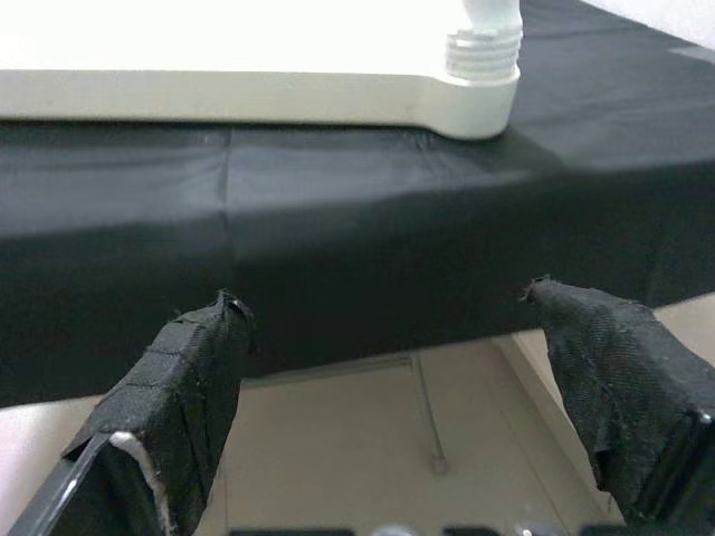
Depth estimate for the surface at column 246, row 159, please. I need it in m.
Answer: 0.272 metres
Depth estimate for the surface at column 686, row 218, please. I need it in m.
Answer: 0.279 metres
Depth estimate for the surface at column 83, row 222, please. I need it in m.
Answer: 0.226 metres
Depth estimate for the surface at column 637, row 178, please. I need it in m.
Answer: 0.259 metres
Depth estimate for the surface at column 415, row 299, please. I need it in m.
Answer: 0.269 metres
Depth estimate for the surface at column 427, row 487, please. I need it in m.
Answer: 0.819 metres
